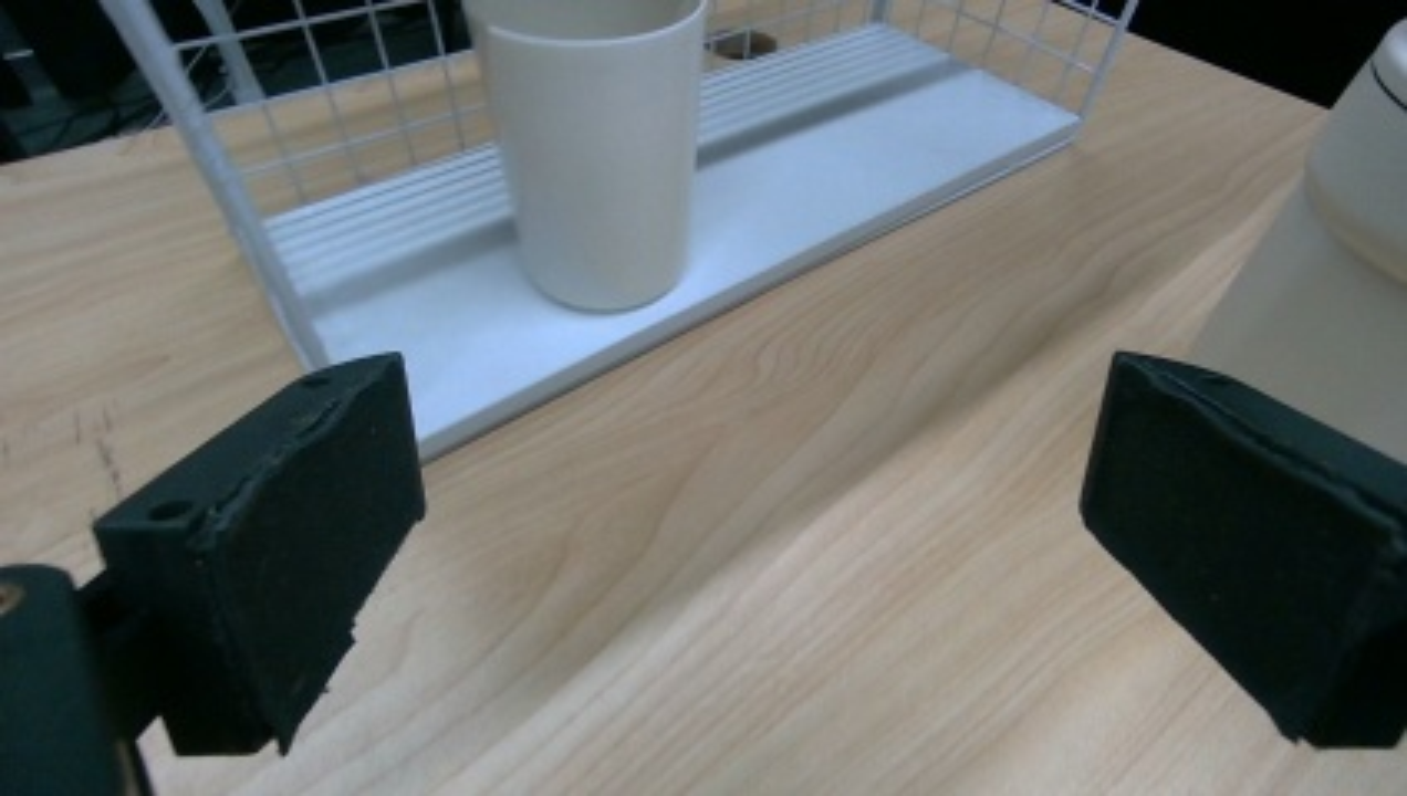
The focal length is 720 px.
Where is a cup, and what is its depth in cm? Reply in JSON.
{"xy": [592, 61], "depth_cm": 19.3}
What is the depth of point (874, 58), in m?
0.425
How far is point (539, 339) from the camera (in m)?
0.261
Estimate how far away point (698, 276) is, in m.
0.286
